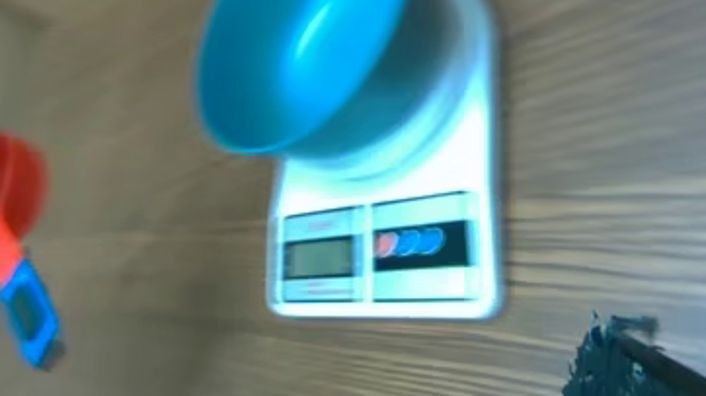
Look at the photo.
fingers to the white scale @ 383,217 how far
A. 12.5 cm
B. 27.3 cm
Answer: B
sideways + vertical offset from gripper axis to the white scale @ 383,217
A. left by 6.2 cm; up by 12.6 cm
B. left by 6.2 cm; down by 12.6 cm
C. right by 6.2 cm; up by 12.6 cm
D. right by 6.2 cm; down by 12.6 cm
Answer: D
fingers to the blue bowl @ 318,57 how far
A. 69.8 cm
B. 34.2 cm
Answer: B
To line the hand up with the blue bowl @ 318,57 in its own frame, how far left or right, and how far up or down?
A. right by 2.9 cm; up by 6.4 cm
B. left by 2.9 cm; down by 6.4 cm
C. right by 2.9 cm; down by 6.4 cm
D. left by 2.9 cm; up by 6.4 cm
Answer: C
